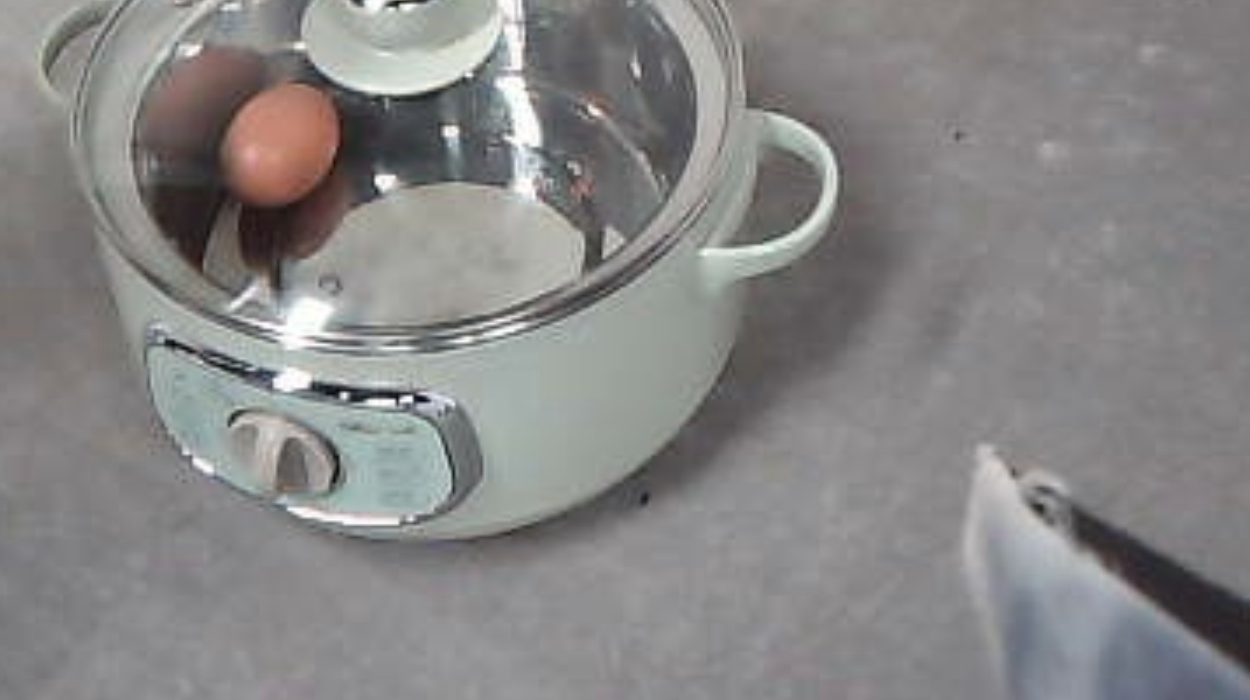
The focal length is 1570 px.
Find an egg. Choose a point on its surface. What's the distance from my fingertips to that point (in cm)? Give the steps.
Where the fingertips would meet: pixel (509, 503), depth ≈ 13.4 cm
Egg: pixel (281, 138), depth ≈ 61.7 cm
Forward = object depth − fingertip depth = 61.7 − 13.4 = 48.3 cm
Right of the fingertips ≈ -9.0 cm
Down from the fingertips ≈ -5.0 cm
Total distance = √(forward² + right² + down²) = √(48.3² + (-9.0)² + (-5.0)²) = 49.4 cm
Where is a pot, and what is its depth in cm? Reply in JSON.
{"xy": [418, 362], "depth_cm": 48.9}
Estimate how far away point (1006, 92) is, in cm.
72.2
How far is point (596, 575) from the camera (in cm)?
57.8
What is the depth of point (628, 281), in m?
0.502
